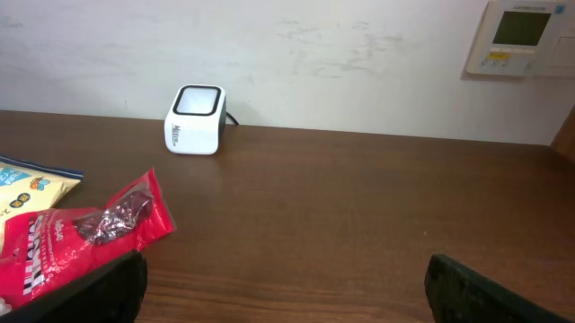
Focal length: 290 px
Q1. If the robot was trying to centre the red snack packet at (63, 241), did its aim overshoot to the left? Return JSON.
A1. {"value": "no"}

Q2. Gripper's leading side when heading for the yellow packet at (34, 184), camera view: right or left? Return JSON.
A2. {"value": "left"}

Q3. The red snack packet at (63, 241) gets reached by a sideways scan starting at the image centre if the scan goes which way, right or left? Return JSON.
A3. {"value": "left"}

